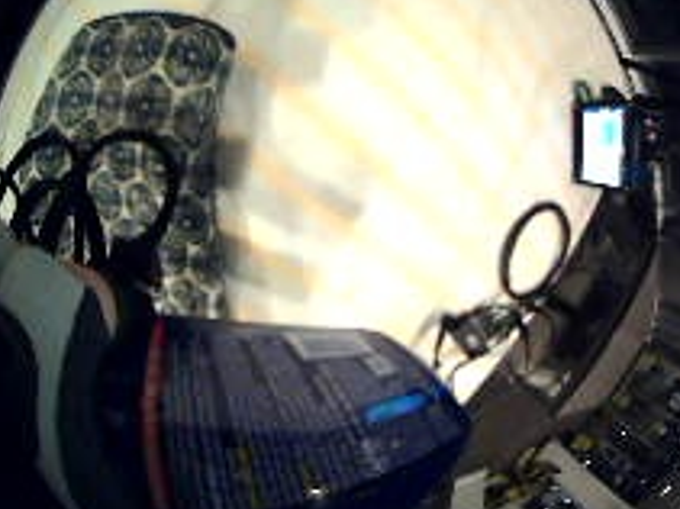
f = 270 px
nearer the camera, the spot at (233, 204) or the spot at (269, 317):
the spot at (233, 204)
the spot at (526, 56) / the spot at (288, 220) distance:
336 mm
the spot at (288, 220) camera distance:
233 mm
